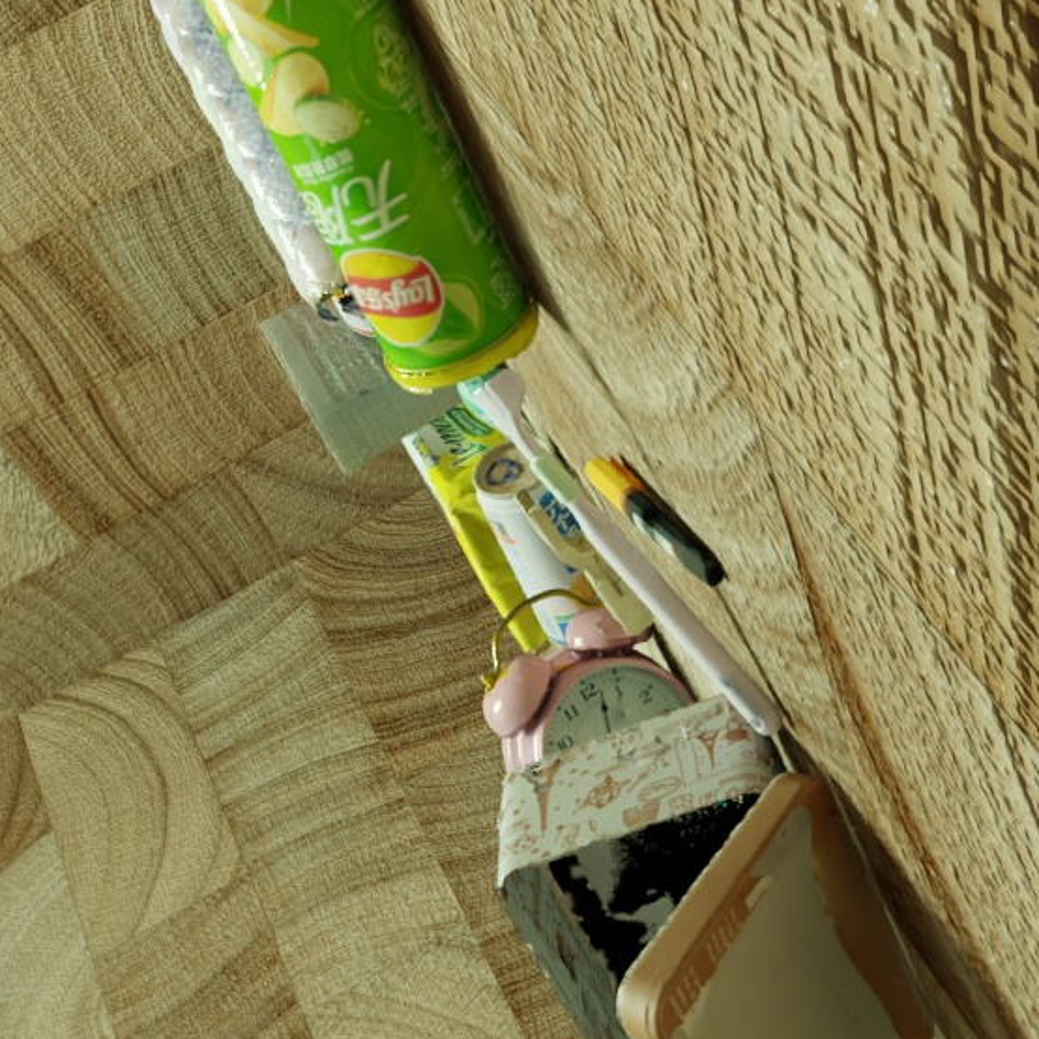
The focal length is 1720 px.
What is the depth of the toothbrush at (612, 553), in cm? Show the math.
Edges: (481, 375), (780, 728)
Actual size parallel to the image plane ≈ 19.2 cm
Size in the image = √((780 - 481)² + (728 - 375)²) = 463 px
Distance = focal length · actual size / size in the image = 1720 · 19.2 / 463 = 71.3 cm
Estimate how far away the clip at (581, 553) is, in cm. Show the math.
Edges: (527, 494), (650, 634)
Actual size parallel to the image plane ≈ 10.2 cm
Size in the image = √((650 - 527)² + (634 - 494)²) = 186 px
Distance = focal length · actual size / size in the image = 1720 · 10.2 / 186 = 94.3 cm
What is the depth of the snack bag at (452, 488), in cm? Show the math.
Edges: (427, 423), (548, 641)
Actual size parallel to the image plane ≈ 18.2 cm
Size in the image = √((548 - 427)² + (641 - 423)²) = 249 px
Distance = focal length · actual size / size in the image = 1720 · 18.2 / 249 = 125.7 cm
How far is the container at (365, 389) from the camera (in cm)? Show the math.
Edges: (294, 306), (386, 450)
Actual size parallel to the image plane ≈ 11.1 cm
Size in the image = √((386 - 294)² + (450 - 306)²) = 171 px
Distance = focal length · actual size / size in the image = 1720 · 11.1 / 171 = 111.6 cm
